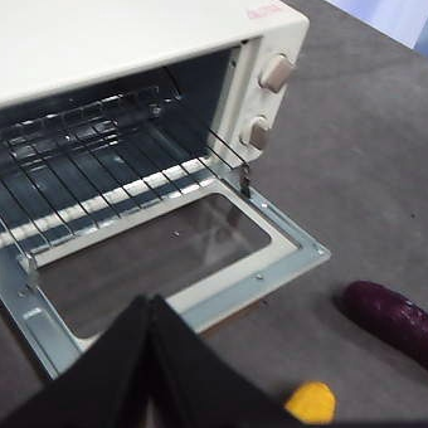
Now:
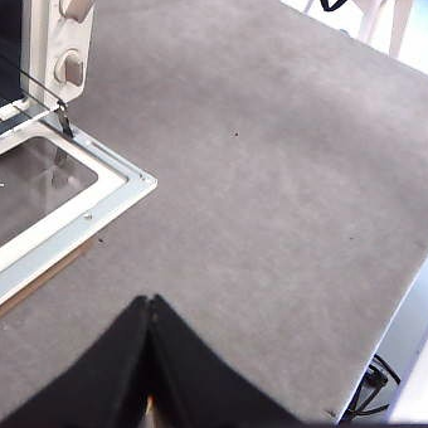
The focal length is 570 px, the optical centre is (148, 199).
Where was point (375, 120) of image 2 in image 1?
out of view
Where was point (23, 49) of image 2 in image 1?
[216, 112]
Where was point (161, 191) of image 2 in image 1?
[332, 264]
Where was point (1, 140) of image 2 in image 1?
[185, 192]
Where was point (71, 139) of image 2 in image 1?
[248, 199]
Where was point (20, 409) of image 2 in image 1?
on the gripper
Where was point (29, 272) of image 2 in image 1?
[202, 323]
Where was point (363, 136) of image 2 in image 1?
out of view
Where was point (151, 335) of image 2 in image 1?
on the gripper
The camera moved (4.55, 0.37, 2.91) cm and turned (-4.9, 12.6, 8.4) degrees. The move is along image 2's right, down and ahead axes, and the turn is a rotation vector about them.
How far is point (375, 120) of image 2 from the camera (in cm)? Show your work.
In image 1: out of view, so can't triangulate
Estimated depth ≈ 77.7 cm
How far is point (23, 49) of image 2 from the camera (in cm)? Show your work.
In image 1: (216, 112)
Lens distortion: small
With the camera's turn undone = (216, 112) rotated by (4.9, -12.6, -8.4) degrees = (73, 61)
Shift in x = 73 − 23 = 50 px
Pixels from centre = 73 − 148 = -75 px
Depth = (focal length × move right − pixels from centre × move ahead) ÷ shift = (570 × 4.55 − (-75) × 2.91) ÷ 50 = (2593.5 − (-218.25)) ÷ 50 = 2811.75 ÷ 50 = 56.2 cm
